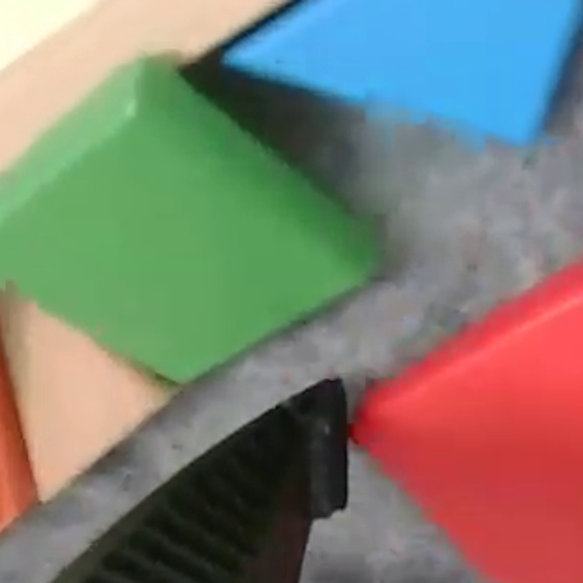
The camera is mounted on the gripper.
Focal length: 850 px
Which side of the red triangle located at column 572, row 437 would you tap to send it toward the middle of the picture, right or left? Right.
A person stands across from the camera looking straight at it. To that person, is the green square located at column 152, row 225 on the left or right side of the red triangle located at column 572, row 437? Right.
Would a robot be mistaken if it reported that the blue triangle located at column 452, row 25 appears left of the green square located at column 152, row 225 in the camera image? Yes.
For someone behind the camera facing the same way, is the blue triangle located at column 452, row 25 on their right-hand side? Yes.
